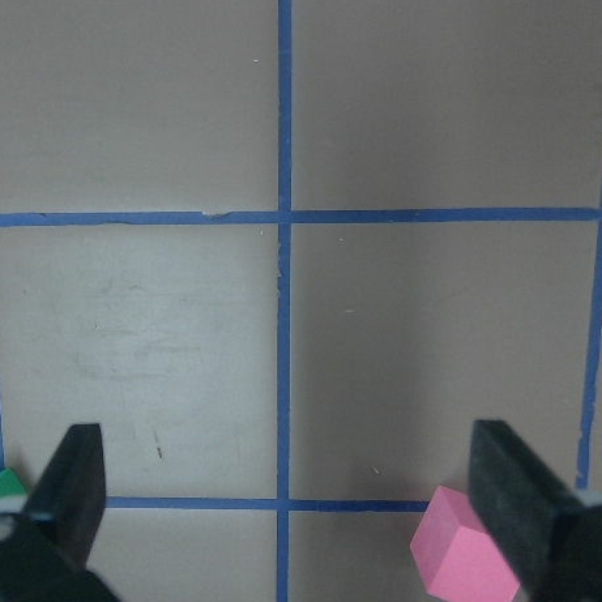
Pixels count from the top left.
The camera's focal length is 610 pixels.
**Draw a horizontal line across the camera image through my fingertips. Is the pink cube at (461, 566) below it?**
yes

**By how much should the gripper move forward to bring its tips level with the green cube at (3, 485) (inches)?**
12.0 in

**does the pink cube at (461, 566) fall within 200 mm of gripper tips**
no

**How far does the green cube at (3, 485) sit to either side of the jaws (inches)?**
left 8.4 in

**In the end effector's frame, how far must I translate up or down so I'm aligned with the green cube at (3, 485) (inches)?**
down 7.5 in

